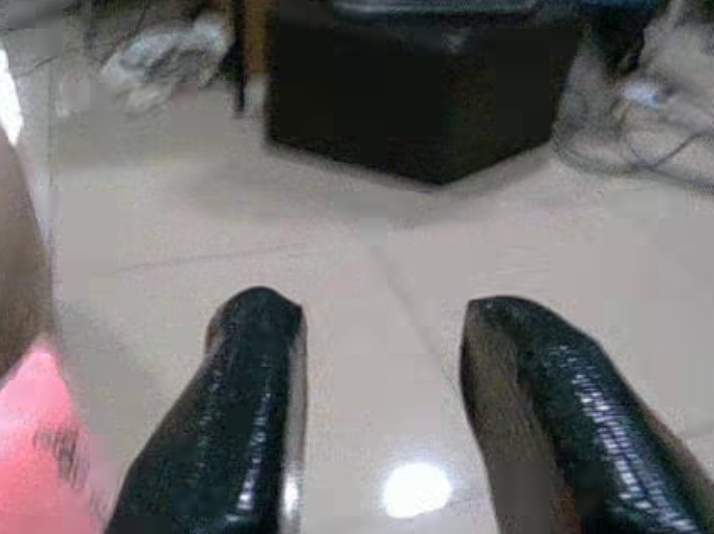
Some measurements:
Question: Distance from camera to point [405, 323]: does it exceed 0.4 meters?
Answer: yes

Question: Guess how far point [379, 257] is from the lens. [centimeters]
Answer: 112.2 centimeters

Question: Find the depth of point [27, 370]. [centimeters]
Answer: 50.9 centimeters

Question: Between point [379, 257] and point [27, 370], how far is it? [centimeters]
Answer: 68.3 centimeters

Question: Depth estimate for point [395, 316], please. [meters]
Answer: 1.021 meters

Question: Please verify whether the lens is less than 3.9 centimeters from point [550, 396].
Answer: no

